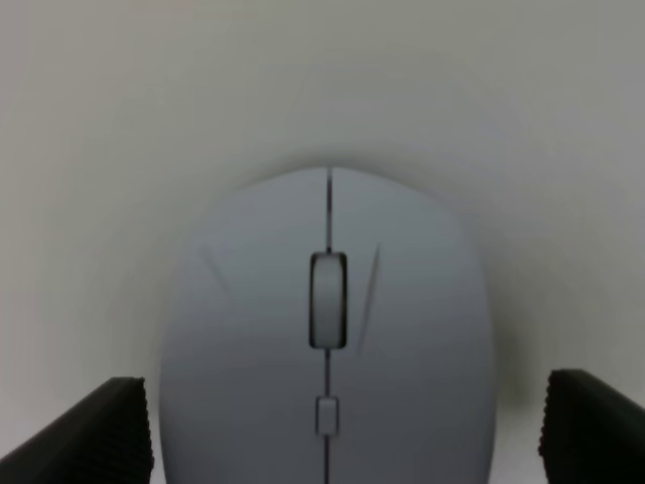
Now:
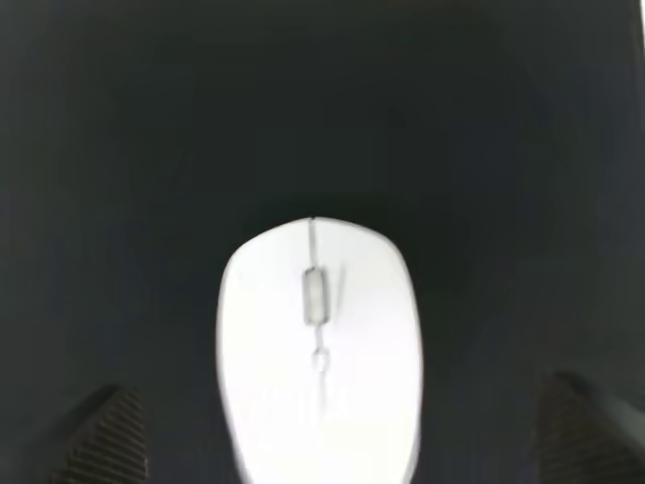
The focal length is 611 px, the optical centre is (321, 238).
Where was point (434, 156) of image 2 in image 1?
out of view
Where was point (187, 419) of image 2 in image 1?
out of view
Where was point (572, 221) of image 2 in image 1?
out of view
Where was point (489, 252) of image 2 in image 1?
out of view
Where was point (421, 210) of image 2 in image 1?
out of view
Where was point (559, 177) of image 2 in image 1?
out of view
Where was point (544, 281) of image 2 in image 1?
out of view
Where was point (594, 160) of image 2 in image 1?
out of view
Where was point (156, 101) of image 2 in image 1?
out of view
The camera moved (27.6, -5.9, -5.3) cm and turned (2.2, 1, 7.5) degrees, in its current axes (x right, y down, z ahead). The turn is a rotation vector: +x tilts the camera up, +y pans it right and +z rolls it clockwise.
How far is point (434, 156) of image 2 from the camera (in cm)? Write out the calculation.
Same point in image 1: out of view, so can't triangulate
Depth by eye ≈ 18.3 cm
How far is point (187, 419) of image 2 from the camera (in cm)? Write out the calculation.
Same point in image 1: out of view, so can't triangulate
Depth by eye ≈ 19.0 cm
